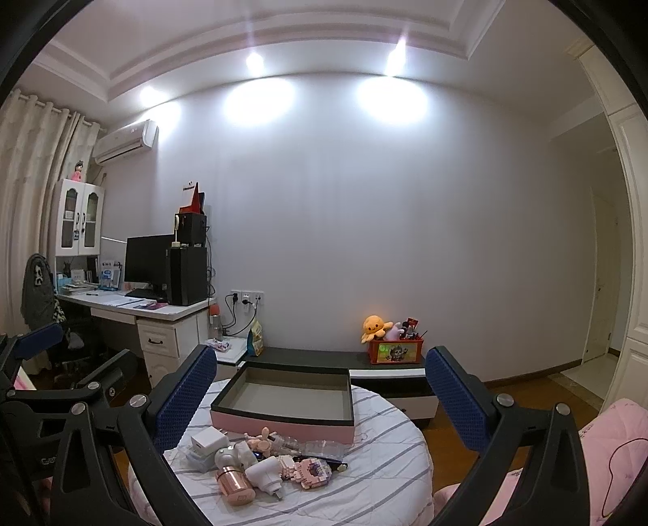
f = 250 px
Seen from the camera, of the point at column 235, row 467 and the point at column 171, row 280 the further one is the point at column 171, row 280.
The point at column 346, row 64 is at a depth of 1.42 m.
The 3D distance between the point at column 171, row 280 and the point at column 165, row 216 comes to 0.69 m.
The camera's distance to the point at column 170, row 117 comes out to 1.64 m.
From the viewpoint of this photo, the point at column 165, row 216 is 1.68 m away.
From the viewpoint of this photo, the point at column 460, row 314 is 1.59 m away.
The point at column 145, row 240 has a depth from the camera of 1.54 m.
